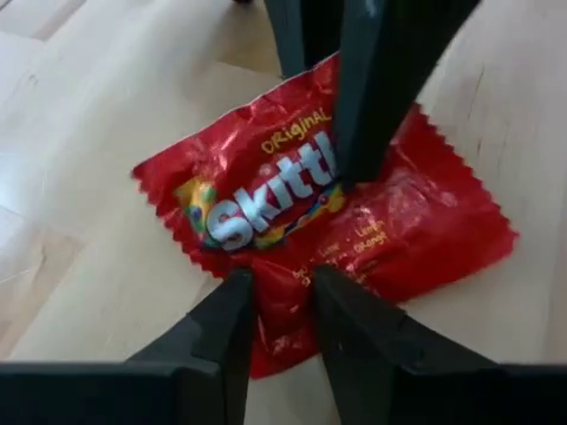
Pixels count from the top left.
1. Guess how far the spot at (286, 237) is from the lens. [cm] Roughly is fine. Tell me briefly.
The estimated depth of the spot at (286, 237) from the camera is 11 centimeters.
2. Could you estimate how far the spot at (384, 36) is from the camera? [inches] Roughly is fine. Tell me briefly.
The z-distance from the camera to the spot at (384, 36) is 3 inches.
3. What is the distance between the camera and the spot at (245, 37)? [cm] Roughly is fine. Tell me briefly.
The depth of the spot at (245, 37) is 16 centimeters.
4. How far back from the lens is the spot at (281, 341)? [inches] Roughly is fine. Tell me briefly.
The spot at (281, 341) appears at a camera distance of 4 inches.
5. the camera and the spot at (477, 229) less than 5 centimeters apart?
no
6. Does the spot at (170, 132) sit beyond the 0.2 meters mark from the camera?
no
